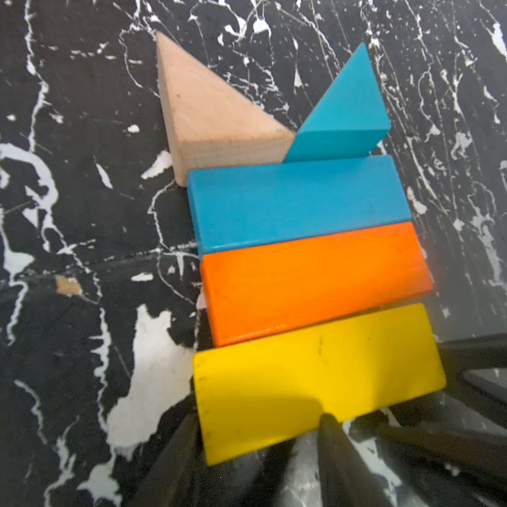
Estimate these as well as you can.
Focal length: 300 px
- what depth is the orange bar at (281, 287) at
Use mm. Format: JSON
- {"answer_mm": 91}
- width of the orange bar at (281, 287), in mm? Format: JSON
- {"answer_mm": 25}
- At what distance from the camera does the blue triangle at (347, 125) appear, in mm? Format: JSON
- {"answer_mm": 95}
